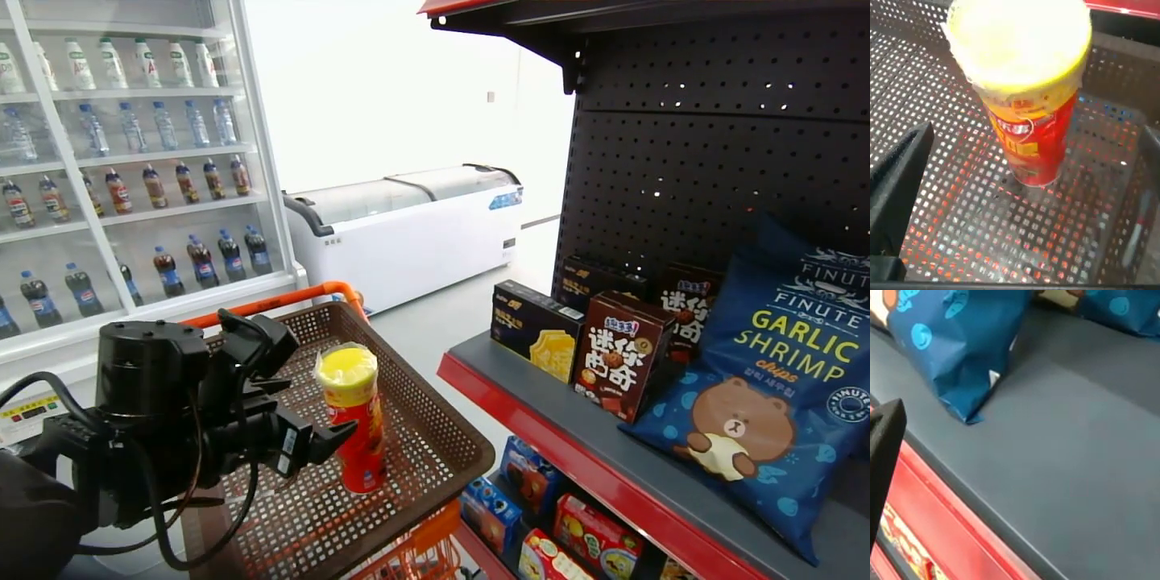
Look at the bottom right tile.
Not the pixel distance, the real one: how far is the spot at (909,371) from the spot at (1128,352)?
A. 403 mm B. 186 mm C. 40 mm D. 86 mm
B

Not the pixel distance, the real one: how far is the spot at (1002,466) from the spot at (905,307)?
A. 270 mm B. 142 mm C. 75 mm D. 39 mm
B

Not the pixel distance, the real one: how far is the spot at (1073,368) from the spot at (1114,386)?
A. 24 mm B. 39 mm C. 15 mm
B

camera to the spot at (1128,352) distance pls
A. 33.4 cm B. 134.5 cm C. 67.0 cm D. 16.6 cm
A

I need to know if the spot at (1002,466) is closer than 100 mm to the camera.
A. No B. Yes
A

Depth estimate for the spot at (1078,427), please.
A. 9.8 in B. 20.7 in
A

